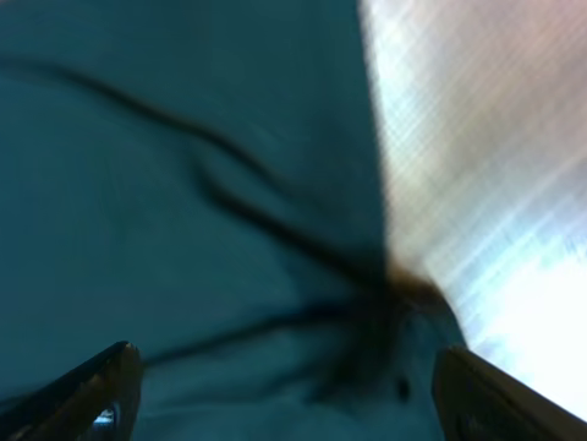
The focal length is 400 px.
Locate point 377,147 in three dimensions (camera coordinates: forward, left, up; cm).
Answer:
(18.0, -3.8, 3.3)

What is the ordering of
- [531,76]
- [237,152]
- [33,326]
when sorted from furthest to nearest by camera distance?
[33,326] > [237,152] > [531,76]

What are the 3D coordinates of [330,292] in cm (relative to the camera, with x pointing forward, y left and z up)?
(20.2, -1.9, -3.6)

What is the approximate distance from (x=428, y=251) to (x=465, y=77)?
0.077m

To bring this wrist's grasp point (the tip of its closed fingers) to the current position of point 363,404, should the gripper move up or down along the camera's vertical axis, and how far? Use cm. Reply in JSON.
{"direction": "down", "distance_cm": 6.5}

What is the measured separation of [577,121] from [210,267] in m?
0.180

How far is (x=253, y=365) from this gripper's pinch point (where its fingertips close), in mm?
139

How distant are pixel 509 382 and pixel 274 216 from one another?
139mm

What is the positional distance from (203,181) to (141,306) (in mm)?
87

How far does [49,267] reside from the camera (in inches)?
9.37

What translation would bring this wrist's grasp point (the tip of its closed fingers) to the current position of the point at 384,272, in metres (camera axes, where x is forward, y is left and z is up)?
(0.099, -0.046, 0.009)

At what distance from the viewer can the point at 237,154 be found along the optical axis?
0.195 metres

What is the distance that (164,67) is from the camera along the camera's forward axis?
192mm

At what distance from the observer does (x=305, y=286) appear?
20.5 centimetres

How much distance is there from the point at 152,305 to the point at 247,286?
0.203 ft

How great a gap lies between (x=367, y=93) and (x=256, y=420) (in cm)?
19.1

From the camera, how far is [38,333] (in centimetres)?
25.4

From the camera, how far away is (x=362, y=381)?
0.693 feet

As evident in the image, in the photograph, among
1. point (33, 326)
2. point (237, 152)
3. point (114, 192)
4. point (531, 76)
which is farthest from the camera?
point (33, 326)

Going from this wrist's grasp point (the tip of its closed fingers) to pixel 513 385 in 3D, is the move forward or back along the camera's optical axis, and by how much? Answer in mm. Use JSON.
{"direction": "back", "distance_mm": 24}

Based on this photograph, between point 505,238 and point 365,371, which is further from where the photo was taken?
point 365,371

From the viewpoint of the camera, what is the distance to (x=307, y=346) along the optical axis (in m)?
0.213

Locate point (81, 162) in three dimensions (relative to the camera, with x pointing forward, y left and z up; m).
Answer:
(0.216, 0.118, 0.032)

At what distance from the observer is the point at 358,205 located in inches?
7.41

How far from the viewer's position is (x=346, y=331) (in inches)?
8.11

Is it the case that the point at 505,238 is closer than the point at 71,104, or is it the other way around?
the point at 505,238
